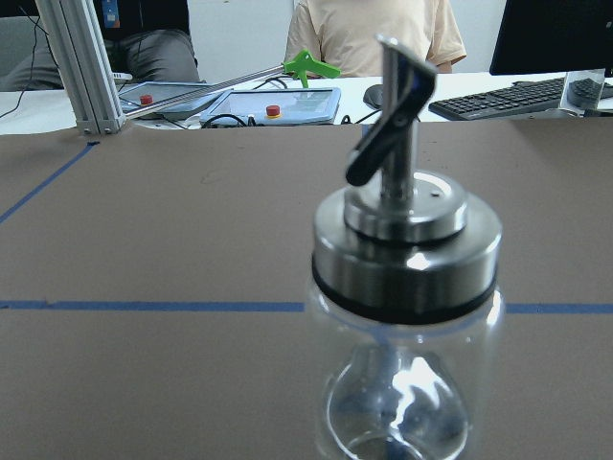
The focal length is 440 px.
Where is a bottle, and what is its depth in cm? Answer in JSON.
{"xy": [405, 304], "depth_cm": 10.7}
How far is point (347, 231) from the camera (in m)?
0.116
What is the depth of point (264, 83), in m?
1.229
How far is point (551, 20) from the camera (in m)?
0.684
